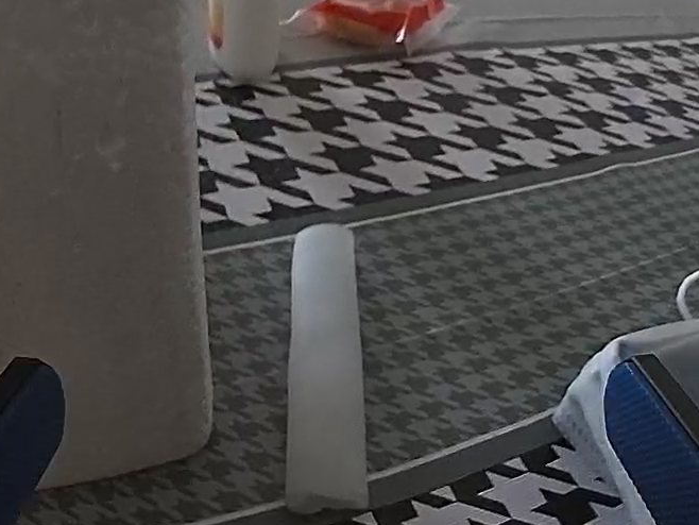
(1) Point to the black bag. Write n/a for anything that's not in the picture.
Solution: n/a
